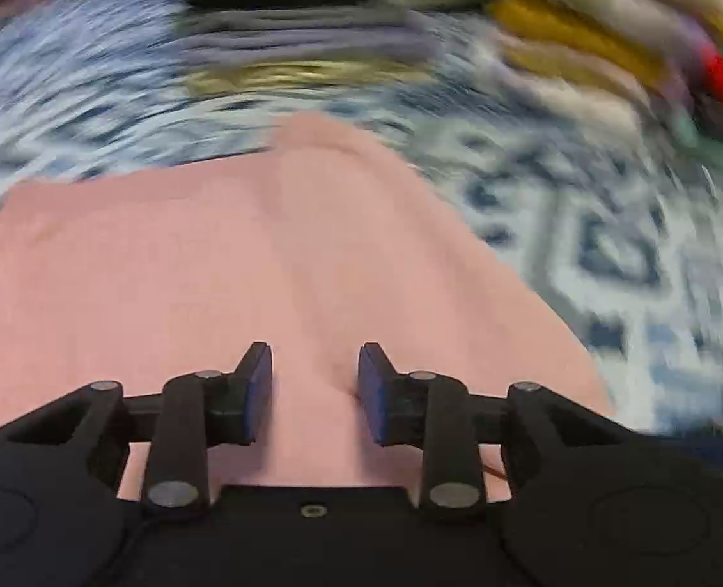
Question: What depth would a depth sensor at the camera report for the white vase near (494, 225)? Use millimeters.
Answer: not found

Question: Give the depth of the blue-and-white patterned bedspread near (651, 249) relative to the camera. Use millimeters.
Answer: 324mm

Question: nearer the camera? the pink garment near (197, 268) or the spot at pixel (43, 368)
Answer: the spot at pixel (43, 368)

